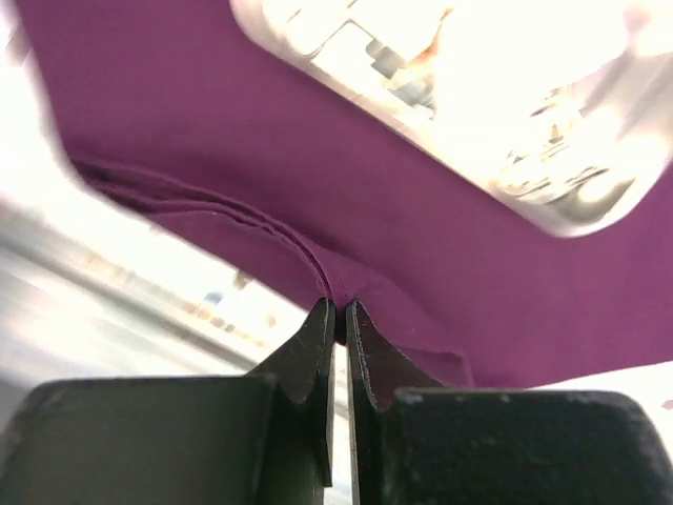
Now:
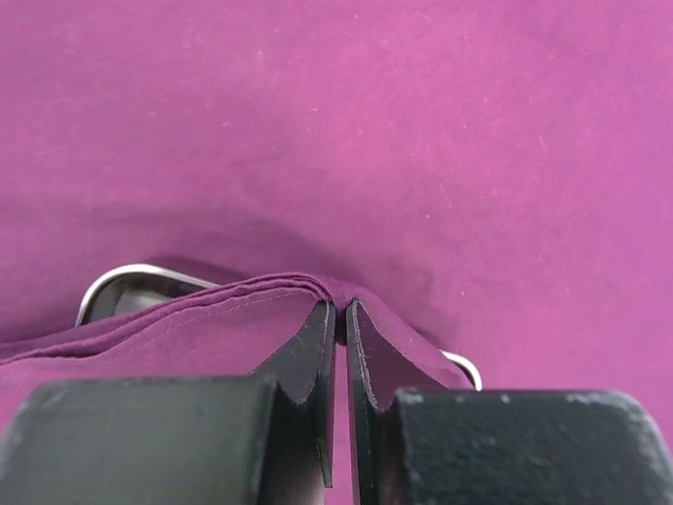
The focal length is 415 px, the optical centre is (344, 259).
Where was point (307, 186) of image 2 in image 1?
out of view
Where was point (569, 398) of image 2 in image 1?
on the gripper
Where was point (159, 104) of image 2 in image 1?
out of view
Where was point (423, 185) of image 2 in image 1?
out of view
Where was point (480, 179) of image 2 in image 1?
out of view
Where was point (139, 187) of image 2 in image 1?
out of view
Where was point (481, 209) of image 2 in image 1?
out of view
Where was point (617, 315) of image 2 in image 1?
out of view
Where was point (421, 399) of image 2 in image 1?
on the gripper
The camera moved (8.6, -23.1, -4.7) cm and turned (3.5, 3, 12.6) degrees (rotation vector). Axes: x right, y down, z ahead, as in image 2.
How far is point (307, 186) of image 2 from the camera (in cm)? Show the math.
In image 1: out of view, so can't triangulate
Estimated depth: about 25.8 cm
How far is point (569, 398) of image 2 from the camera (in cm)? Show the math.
In image 1: it moves with the camera, so can't triangulate
Estimated depth: about 3.3 cm
